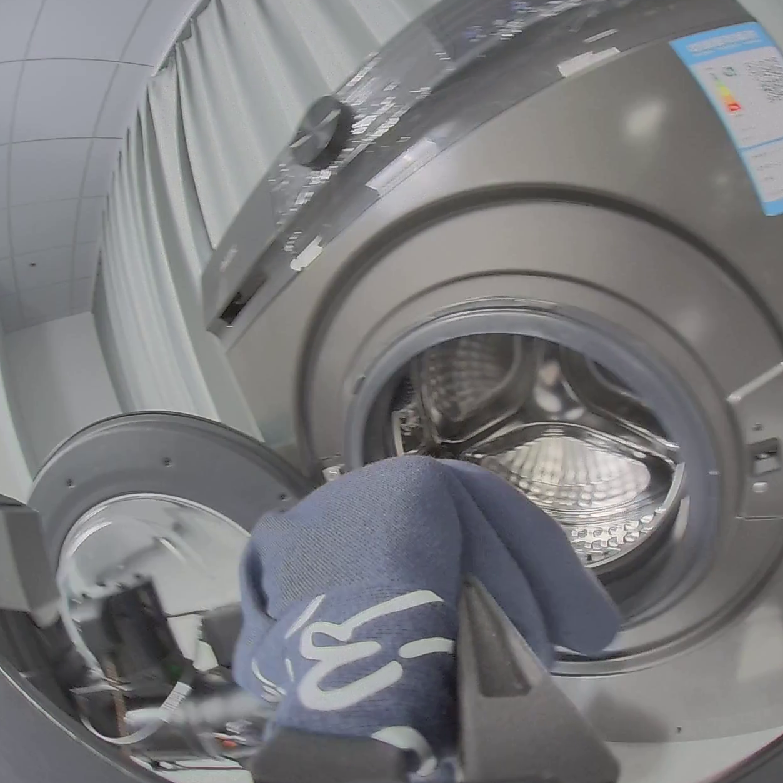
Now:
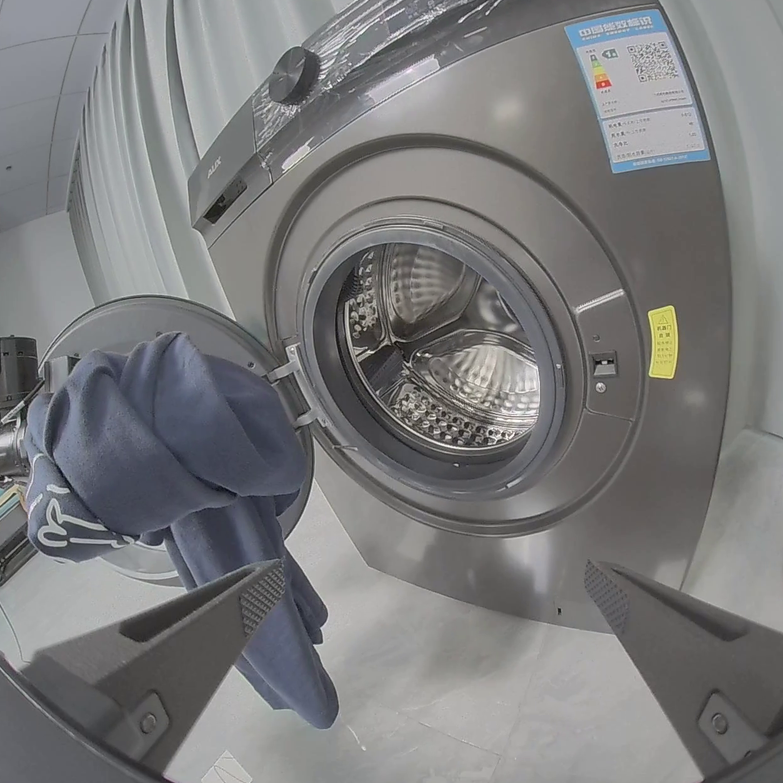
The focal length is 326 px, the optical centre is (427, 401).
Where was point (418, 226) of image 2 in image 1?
[511, 309]
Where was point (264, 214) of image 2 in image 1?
[291, 308]
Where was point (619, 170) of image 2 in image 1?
[773, 211]
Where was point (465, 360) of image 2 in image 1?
[525, 456]
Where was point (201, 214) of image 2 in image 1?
[216, 314]
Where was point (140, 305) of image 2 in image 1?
[144, 422]
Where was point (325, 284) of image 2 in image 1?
[377, 392]
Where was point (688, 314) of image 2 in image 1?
out of view
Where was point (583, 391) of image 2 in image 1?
[737, 494]
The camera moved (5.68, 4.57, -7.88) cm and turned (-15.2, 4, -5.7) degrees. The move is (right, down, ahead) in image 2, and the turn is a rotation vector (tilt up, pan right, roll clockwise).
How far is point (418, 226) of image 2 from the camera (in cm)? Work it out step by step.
Match in image 1: (511, 309)
Lens distortion: too large to triangulate
Depth ≈ 26.2 cm
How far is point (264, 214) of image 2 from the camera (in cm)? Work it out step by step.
Match in image 1: (291, 308)
Lens distortion: too large to triangulate
Depth ≈ 32.9 cm
